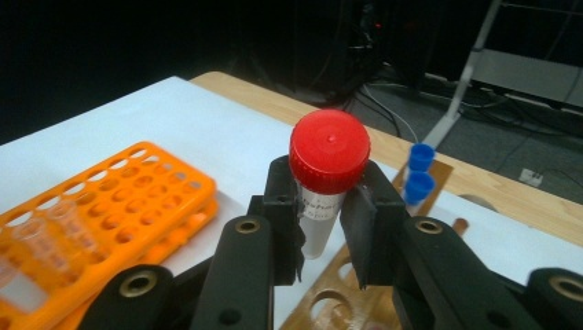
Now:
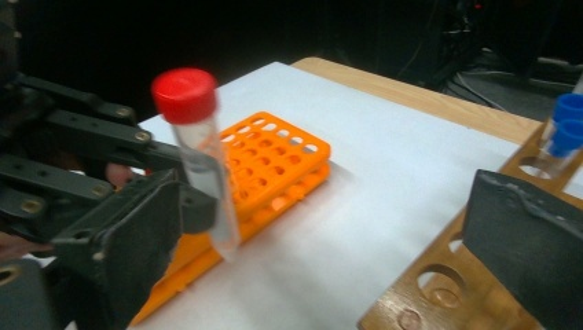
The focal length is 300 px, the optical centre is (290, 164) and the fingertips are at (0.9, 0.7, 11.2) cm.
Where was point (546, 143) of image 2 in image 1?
[403, 188]
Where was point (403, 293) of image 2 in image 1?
out of view
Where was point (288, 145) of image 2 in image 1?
[169, 181]
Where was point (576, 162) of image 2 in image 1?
[425, 210]
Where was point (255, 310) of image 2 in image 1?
out of view
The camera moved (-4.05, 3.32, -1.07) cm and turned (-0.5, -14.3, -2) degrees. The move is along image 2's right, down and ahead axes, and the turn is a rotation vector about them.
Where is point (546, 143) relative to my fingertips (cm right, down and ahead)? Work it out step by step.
In image 1: (403, 188)
Lens distortion: small
Without the rotation = (403, 188) rotated by (0.5, 14.3, 2) degrees = (498, 194)
Parallax in y = 194 - 143 = 51 px
Pixels from centre = 194 - 164 = 30 px
Depth = (focal length * move down - pixels from centre * move ahead) / parallax = (300 * 3.32 - 30 * (-1.07)) / 51 = (996 - (-32.1)) / 51 = 1028.1 / 51 = 20.2 cm
Right of the camera: about 17.4 cm
Down from the camera: about -1.5 cm
From the fingertips = (right, down, depth) - fingertips = (17.4, -1.5, 20.2) - (0.9, 0.7, 11.2) = (16.5, -2.2, 9.0) cm
Would the fingertips close on that exact spot? no
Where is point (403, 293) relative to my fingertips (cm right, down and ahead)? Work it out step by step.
In image 1: out of view, so can't triangulate
Depth: about 14.9 cm
Right of the camera = (x - centre x) * depth / focal length = (403 - 290) * 14.9 / 300 = 5.6 cm
Down from the camera = (y - centre y) * depth / focal length = (293 - 164) * 14.9 / 300 = 6.4 cm
From the fingertips = (right, down, depth) - fingertips = (5.6, 6.4, 14.9) - (0.9, 0.7, 11.2) = (4.7, 5.7, 3.7) cm
Would the fingertips close on that exact spot? no
